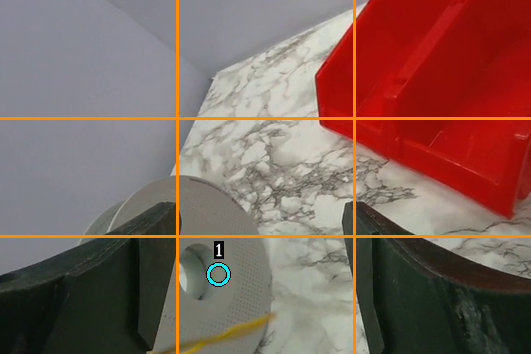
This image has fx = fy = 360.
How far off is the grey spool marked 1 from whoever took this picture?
15.0 in
